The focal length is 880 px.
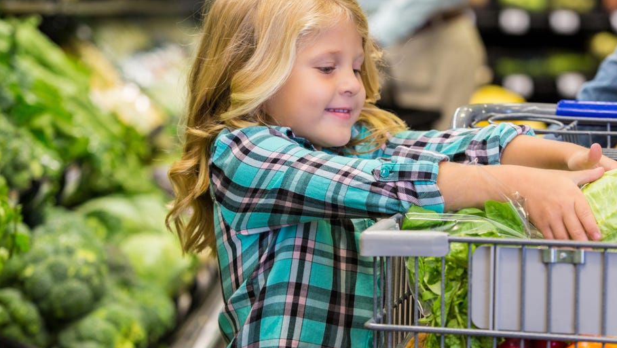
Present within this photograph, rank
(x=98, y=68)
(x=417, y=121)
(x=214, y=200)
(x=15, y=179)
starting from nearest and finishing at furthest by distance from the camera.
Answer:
(x=214, y=200) → (x=15, y=179) → (x=417, y=121) → (x=98, y=68)

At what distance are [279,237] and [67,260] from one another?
1.34 metres

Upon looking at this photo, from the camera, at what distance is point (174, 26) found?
5.50m

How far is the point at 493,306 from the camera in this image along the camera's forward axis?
1.17 meters

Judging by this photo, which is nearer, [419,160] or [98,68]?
[419,160]

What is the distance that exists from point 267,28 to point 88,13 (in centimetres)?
281

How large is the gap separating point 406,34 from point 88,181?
1.67 metres

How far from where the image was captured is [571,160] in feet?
4.90

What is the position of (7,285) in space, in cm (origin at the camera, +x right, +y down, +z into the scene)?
(-92, 34, 269)

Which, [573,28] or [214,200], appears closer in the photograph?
[214,200]

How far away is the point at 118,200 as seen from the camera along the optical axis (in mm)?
3599

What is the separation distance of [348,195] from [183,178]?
52 cm

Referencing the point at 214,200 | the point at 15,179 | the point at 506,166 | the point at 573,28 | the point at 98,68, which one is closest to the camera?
the point at 506,166

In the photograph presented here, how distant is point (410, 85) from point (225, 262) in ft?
9.41

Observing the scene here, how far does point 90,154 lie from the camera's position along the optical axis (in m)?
3.24

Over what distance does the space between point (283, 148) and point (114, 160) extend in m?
2.16

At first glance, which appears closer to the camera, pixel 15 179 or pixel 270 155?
pixel 270 155

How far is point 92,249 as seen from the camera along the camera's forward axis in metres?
2.94

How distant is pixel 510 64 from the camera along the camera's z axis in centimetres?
710

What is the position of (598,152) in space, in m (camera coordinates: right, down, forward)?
(0.45, -0.03, 1.37)

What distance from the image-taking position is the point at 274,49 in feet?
5.46

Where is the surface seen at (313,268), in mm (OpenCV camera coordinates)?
(10, 170, 1576)

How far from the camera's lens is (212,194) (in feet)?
5.47
